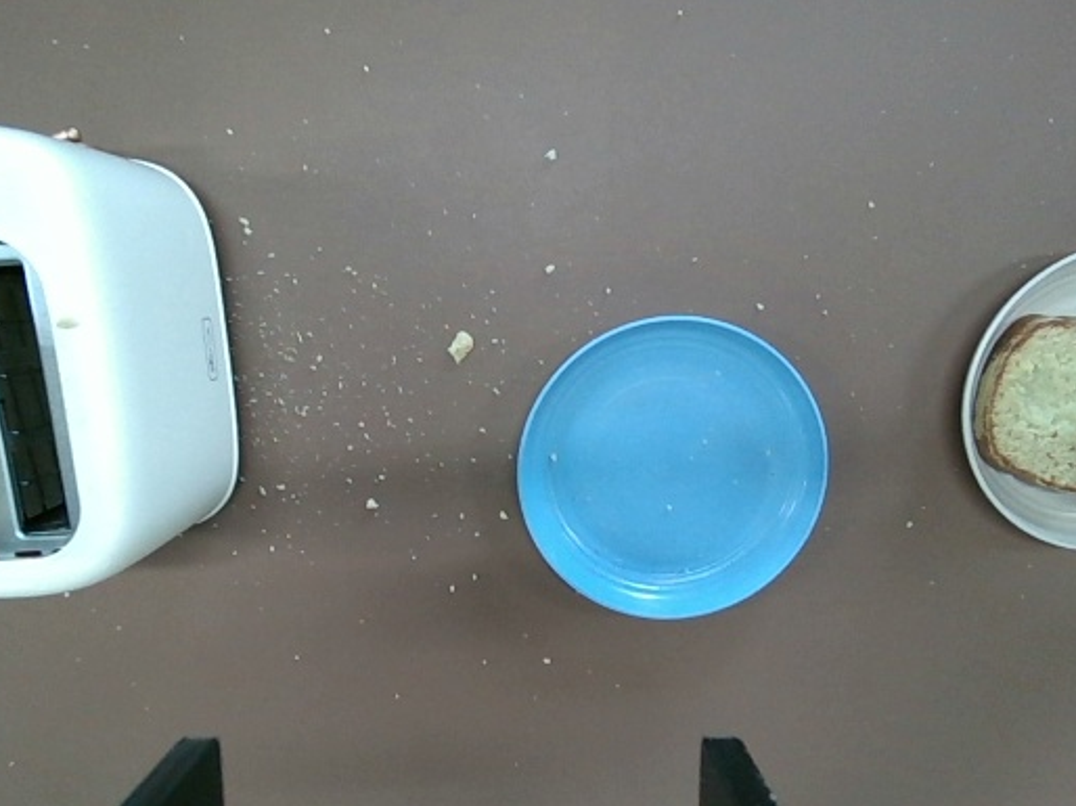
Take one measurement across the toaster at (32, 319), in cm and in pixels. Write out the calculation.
True size ≈ 21.3 cm
Edges: (11, 128), (62, 590)
Size in the image = √((62 - 11)² + (590 - 128)²) = 465 px
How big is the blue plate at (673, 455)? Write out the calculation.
True size ≈ 19.6 cm
Edges: (518, 467), (825, 467)
Size in the image = 825 - 518 = 307 px
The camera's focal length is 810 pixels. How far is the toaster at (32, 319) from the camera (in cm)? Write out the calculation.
Depth = focal length × true size / size in the image = 810 × 21.3 / 465 = 37.1 cm
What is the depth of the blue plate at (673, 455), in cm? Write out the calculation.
Depth = focal length × true size / size in the image = 810 × 19.6 / 307 = 51.7 cm
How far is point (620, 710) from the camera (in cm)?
57.3
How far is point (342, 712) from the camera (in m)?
0.576
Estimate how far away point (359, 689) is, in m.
0.572
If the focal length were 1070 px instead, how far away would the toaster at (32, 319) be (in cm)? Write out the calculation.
Depth = focal length × true size / size in the image = 1070 × 21.3 / 465 = 49.0 cm
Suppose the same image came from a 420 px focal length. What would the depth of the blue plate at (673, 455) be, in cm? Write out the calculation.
Depth = focal length × true size / size in the image = 420 × 19.6 / 307 = 26.8 cm
